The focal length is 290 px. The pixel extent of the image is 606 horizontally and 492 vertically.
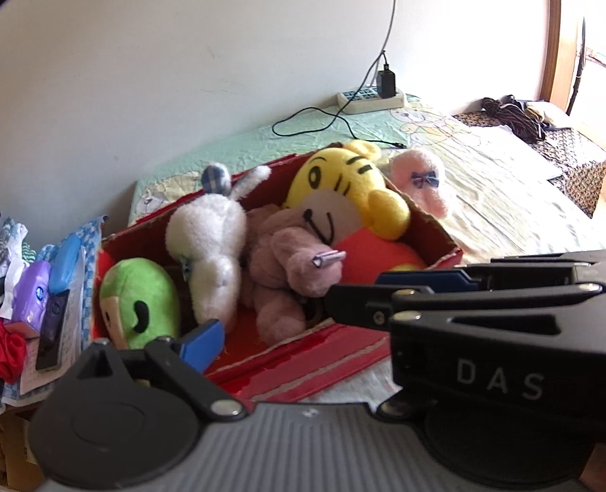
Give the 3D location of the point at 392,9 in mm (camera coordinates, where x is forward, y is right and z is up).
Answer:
(549, 229, 631)

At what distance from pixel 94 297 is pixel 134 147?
1.684ft

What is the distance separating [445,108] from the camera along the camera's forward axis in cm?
83.5

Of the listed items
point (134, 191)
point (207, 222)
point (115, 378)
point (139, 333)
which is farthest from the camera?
point (134, 191)

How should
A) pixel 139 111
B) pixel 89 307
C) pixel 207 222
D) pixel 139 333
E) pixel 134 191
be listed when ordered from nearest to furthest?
pixel 139 333, pixel 207 222, pixel 89 307, pixel 139 111, pixel 134 191

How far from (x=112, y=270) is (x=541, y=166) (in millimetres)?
966

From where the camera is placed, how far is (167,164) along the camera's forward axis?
635 mm

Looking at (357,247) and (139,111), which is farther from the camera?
(139,111)

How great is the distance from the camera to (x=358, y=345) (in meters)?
0.204

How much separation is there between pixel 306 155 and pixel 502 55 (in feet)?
3.531

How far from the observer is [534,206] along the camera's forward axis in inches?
14.42

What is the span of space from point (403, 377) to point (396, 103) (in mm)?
724

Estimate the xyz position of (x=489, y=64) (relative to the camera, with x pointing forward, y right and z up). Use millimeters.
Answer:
(747, 679, 682)

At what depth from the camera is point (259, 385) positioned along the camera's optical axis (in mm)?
182

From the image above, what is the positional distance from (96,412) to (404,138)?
0.622m

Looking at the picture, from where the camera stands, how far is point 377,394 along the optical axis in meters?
0.243

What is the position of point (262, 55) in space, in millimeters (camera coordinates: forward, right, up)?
(556, -97, 437)

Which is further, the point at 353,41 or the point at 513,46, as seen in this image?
the point at 513,46

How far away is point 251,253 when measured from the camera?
0.262m

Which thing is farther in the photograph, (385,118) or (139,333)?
(385,118)

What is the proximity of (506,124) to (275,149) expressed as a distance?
2.708ft

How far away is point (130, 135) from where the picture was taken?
1.826ft

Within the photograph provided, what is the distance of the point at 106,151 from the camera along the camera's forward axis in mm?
550
